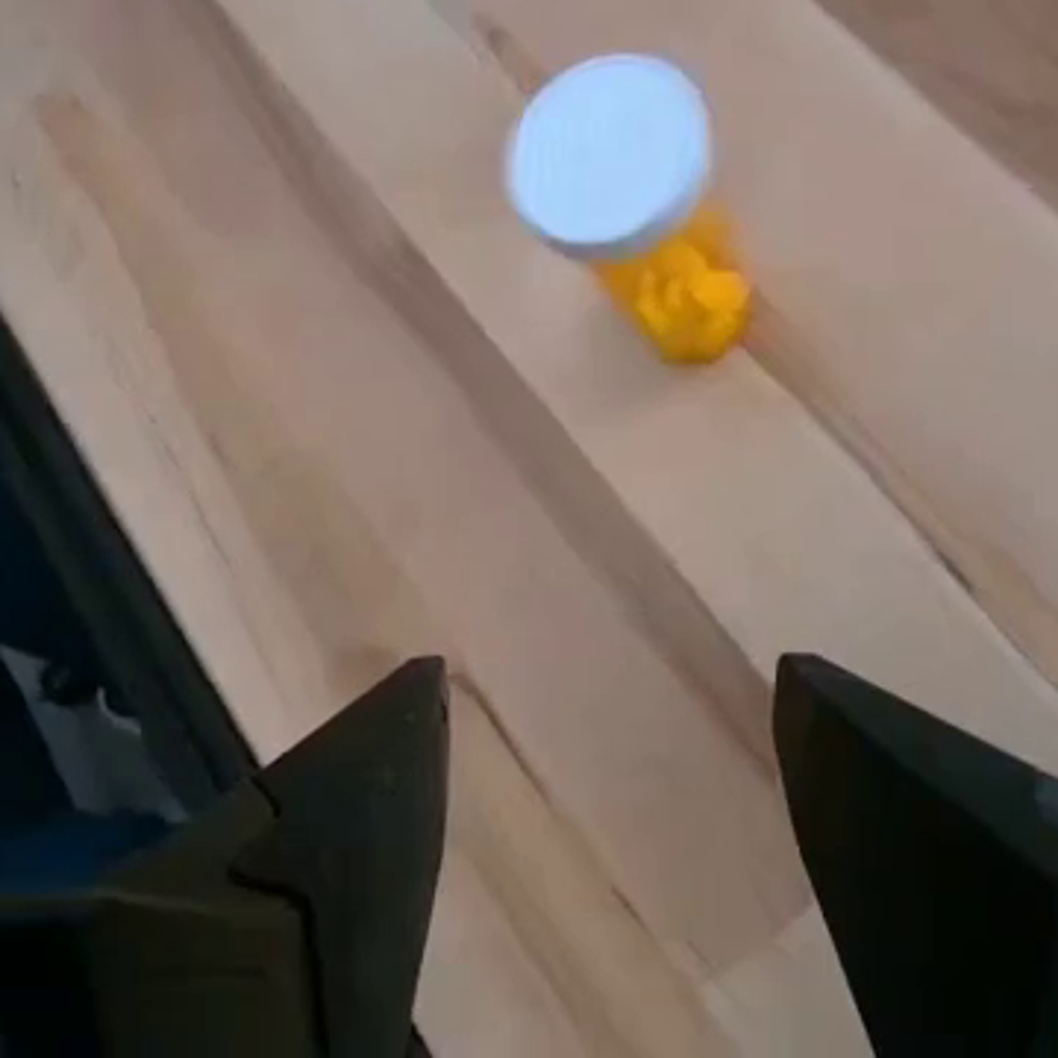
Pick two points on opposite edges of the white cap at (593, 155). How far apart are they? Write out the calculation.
Actual span ≈ 2.7 cm
Edges: (506, 155), (709, 155)
Span in the image = 709 - 506 = 203 px
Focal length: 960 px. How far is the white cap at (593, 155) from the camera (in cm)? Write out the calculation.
Depth = focal length × actual span / span in the image = 960 × 2.7 / 203 = 12.8 cm
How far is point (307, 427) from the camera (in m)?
0.209
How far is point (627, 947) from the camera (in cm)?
17.1
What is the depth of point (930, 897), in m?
0.073
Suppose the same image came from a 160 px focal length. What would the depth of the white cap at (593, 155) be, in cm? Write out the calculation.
Depth = focal length × actual span / span in the image = 160 × 2.7 / 203 = 2.1 cm
